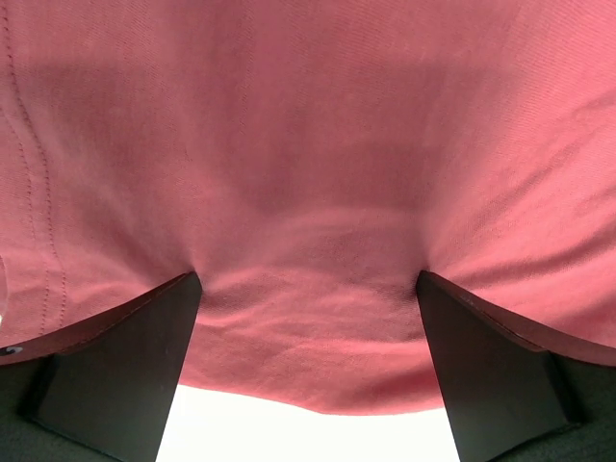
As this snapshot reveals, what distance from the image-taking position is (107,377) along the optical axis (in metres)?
0.086

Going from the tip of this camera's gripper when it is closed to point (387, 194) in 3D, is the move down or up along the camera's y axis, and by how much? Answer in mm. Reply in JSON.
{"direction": "up", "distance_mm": 30}

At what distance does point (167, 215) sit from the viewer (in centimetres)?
12.1

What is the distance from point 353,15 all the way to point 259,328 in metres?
0.115

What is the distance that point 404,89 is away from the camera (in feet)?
0.324

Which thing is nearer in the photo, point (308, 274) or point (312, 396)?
point (308, 274)

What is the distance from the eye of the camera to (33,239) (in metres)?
0.125

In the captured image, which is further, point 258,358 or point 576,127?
point 258,358

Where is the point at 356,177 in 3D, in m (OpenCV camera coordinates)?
(0.014, -0.018, 0.113)

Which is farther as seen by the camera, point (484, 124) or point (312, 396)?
point (312, 396)

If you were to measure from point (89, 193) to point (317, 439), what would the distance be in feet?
0.581

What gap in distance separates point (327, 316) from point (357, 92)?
84 mm

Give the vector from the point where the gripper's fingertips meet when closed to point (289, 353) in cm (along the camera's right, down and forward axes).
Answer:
(-0.8, 3.3, 1.4)

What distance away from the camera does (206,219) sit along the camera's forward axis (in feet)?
0.400

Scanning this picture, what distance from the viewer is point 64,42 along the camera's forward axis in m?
0.092

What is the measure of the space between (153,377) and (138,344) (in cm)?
1.6

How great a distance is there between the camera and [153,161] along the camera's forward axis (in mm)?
111

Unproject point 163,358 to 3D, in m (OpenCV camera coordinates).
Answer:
(-0.046, 0.038, 0.117)

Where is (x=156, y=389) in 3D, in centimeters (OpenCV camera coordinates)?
(-4.6, 4.6, 11.2)

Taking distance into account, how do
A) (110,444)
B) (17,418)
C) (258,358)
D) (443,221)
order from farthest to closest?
(258,358) > (443,221) > (110,444) > (17,418)

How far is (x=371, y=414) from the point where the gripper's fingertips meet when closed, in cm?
8.6

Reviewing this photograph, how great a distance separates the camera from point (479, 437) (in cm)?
9.6

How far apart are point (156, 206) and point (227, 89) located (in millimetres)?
45

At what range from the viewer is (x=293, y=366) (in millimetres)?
167

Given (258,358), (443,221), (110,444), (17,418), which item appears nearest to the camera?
(17,418)

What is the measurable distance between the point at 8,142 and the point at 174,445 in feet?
0.628

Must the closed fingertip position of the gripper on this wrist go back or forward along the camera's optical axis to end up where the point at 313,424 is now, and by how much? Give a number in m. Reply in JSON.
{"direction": "forward", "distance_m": 0.055}
